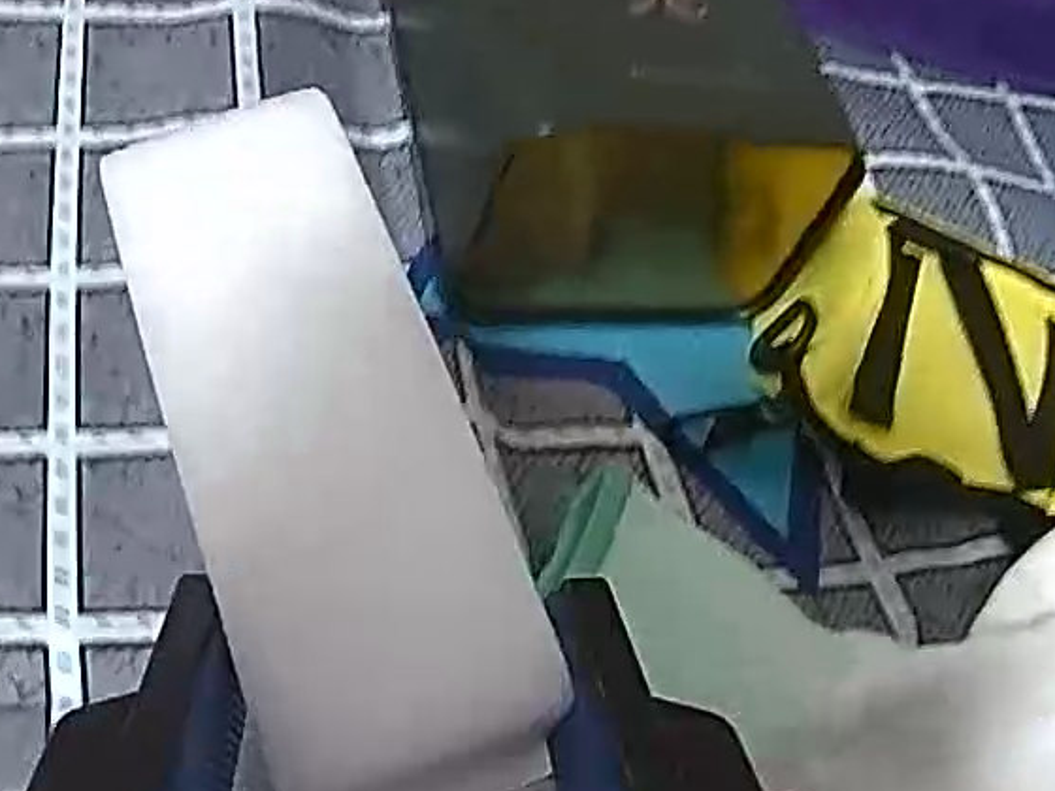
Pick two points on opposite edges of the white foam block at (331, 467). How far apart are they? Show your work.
Physical size ~ 2.8 cm
Edges: (192, 511), (468, 424)
Size in pixels = sqrt((468 - 192)**2 + (511 - 424)**2) = 289 px
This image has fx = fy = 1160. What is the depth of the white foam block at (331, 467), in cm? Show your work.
Depth = focal length * physical size / size in pixels = 1160 * 2.8 / 289 = 11.2 cm
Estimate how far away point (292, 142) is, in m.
0.125
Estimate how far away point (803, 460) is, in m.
0.244
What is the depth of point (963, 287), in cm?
25.6
